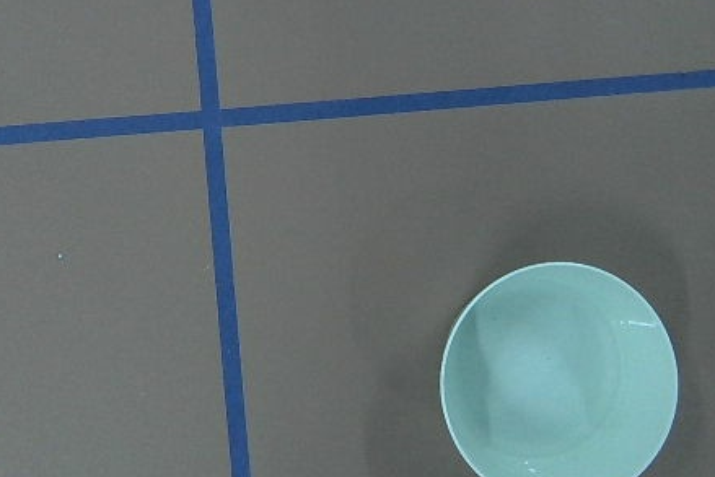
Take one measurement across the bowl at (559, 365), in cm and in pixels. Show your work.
Actual size: about 11.9 cm
Edge pixels: (440, 385), (676, 385)
Size in the image = 676 - 440 = 236 px
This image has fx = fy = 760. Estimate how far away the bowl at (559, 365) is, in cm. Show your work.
Distance = focal length * actual size / size in the image = 760 * 11.9 / 236 = 38.3 cm
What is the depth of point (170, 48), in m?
0.415
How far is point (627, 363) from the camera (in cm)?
41.2
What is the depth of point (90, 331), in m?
0.406
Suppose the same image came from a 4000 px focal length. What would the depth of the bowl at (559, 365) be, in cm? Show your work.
Distance = focal length * actual size / size in the image = 4000 * 11.9 / 236 = 201.7 cm
